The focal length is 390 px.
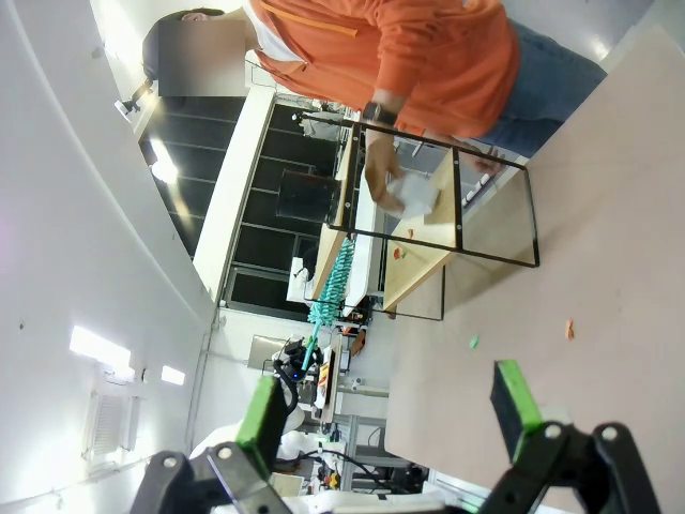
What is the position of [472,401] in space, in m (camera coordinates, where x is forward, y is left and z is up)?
(0.744, -0.284, -0.273)

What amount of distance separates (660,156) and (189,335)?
4.800 m

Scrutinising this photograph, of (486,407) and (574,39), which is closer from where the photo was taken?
(486,407)

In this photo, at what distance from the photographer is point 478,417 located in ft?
2.282

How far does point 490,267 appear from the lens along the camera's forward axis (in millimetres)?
791

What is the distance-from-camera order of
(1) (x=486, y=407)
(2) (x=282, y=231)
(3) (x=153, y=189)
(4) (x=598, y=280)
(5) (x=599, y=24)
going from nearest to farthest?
(4) (x=598, y=280), (1) (x=486, y=407), (5) (x=599, y=24), (3) (x=153, y=189), (2) (x=282, y=231)

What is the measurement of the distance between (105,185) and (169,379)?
2.440 meters

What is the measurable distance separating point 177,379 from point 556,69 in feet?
14.984

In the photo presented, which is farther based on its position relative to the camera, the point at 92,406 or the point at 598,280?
the point at 92,406

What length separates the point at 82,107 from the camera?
5.946 feet

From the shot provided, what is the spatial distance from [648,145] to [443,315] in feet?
2.405

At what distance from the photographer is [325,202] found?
63.9cm

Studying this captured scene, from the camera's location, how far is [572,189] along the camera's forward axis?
0.522m

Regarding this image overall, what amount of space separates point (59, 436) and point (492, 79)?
2842 millimetres

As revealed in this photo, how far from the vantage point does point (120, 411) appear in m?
2.806

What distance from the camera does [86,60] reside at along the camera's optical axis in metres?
1.674

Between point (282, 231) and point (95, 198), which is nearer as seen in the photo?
point (95, 198)

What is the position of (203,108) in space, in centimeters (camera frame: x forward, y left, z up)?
(471.7, 175.5, 214.0)

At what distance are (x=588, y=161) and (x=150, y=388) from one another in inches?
154.99

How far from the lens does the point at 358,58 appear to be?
2.192ft

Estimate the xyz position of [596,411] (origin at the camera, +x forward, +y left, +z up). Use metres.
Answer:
(0.378, -0.318, -0.173)

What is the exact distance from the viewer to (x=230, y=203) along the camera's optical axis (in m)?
4.641

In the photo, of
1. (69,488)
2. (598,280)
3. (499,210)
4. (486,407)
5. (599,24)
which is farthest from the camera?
(69,488)
